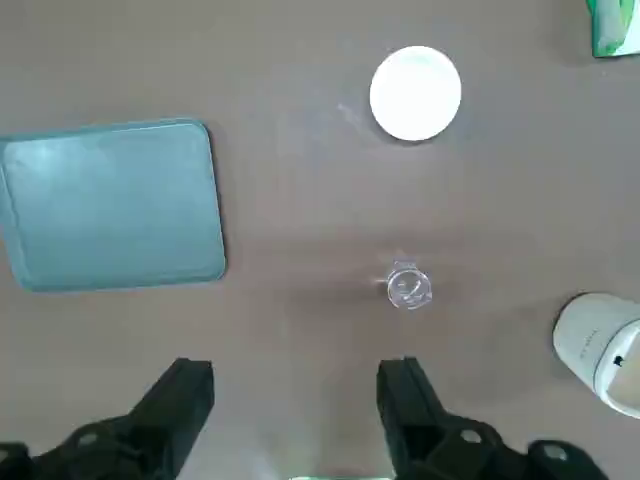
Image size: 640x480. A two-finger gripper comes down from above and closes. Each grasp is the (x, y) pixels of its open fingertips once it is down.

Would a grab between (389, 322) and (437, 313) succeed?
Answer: No

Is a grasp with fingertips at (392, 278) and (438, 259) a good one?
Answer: No

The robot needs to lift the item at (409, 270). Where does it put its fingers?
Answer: [[383, 299], [432, 274]]

